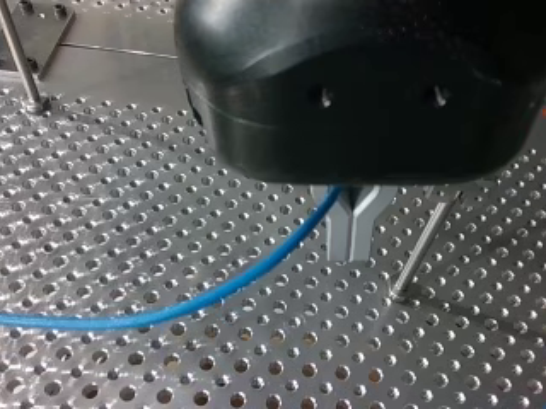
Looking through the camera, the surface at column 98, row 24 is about 0.496 m away.
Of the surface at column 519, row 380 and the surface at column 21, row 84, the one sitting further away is the surface at column 21, row 84.
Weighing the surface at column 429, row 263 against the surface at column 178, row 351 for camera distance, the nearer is the surface at column 178, row 351.
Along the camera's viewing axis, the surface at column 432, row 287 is 0.347 m out.
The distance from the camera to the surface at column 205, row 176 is 0.392 m.
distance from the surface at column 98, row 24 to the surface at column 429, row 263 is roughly 0.367 m
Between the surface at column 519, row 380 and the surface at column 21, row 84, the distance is 0.429 m.
